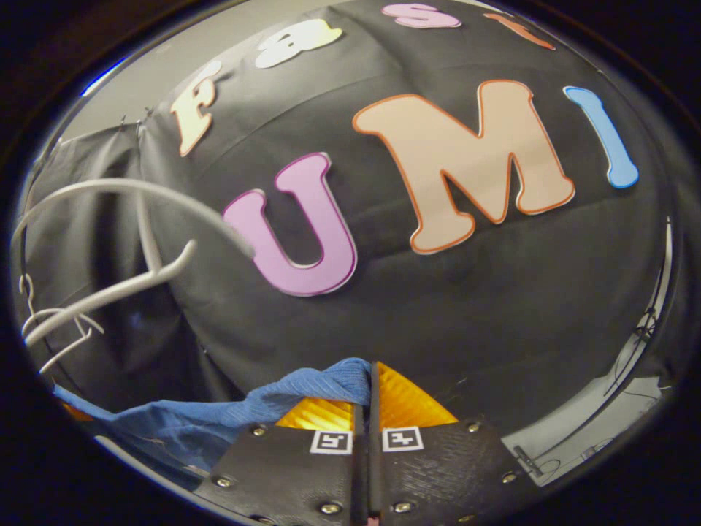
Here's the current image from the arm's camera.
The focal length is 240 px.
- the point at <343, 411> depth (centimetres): 8.6
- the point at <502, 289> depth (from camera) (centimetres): 37.2
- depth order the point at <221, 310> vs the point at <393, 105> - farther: point at <221, 310>
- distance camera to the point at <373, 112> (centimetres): 31.4
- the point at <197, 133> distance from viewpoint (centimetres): 43.0
